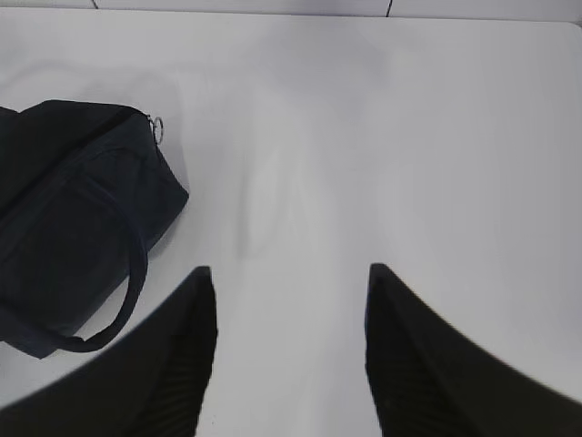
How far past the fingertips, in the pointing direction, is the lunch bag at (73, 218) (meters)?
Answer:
0.231 meters
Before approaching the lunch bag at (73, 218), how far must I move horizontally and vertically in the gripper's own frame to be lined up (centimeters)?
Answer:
17.0 centimeters to the left; 8.9 centimeters down
